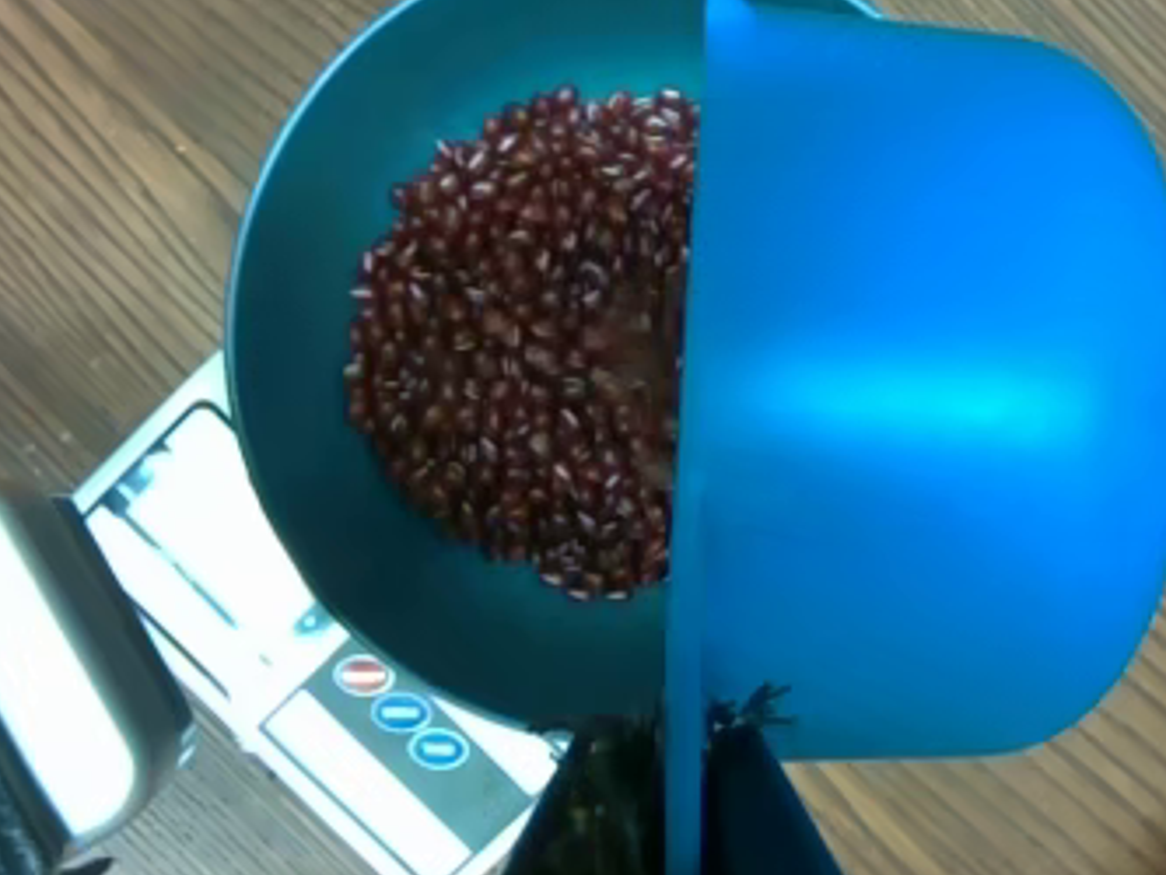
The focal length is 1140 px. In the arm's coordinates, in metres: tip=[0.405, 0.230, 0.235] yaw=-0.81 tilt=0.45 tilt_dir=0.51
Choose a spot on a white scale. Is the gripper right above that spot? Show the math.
White scale: pixel (414, 771)
Where the gripper would land: (608, 501)
Gap right in the image: about -0.050 m
Gap up in the image: about -0.079 m
Image right, in the arm's axes = (cos(yaw), sin(yaw)) = (cos(-0.81), sin(-0.81)) = (0.689, -0.724)
Image up, in the arm's axes = (-sin(yaw), cos(yaw)) = (0.724, 0.689)
Move = gap right * image right + gap up * image up = -0.050 * (0.689, -0.724) + (-0.079) * (0.724, 0.689) = (-0.092, -0.018) m
Goal = tip + move = (0.405, 0.230) + (-0.092, -0.018) = (0.313, 0.212) m
Length of the move = sqrt((-0.092)^2 + (-0.018)^2) = 0.094 m
Lined up (within 0.02 m)? 0.094 >= 0.02, so no
